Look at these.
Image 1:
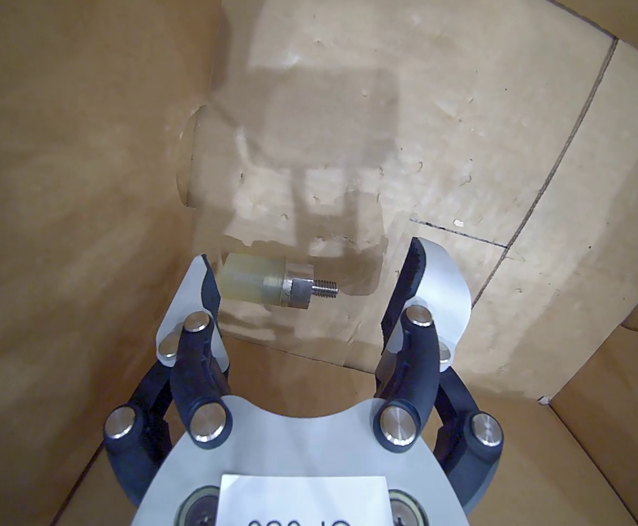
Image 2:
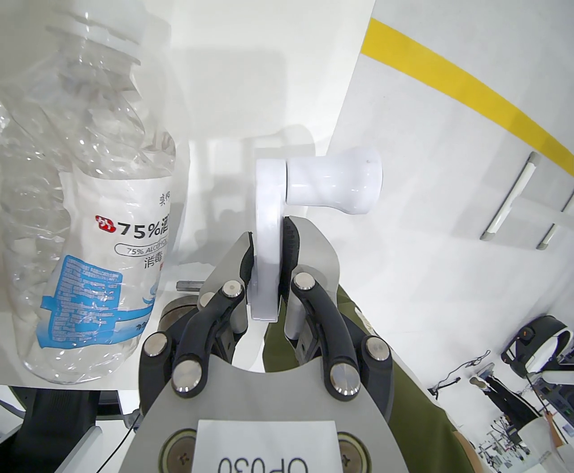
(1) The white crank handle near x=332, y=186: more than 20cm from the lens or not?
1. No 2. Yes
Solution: 1.
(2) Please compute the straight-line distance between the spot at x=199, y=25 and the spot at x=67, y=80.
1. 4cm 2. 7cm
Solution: 2.
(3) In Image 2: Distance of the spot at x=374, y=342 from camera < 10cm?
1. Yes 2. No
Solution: 1.
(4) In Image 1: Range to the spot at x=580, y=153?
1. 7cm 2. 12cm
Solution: 2.
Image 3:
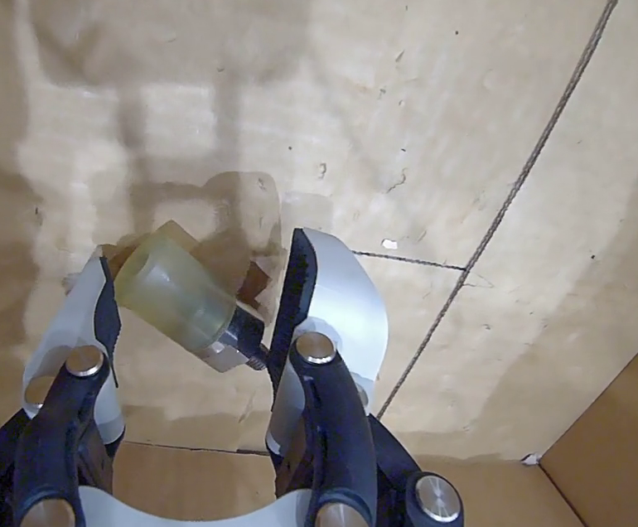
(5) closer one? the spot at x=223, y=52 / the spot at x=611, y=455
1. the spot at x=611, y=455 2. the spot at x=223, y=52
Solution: 2.
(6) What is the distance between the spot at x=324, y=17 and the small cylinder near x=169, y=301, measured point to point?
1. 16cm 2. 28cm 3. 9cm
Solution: 3.
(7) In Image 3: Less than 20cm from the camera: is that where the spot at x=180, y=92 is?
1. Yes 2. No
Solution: 1.
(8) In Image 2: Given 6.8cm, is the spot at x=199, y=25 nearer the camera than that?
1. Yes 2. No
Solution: 2.
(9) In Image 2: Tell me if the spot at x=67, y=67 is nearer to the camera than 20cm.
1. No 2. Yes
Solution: 2.
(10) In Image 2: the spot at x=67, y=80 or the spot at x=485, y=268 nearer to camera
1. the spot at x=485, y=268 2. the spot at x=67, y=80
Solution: 2.
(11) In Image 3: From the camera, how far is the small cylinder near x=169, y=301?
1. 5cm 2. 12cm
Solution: 2.
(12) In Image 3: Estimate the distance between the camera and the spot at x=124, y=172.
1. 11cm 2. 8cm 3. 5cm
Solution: 1.
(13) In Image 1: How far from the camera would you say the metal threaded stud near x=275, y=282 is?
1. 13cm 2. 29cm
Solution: 1.
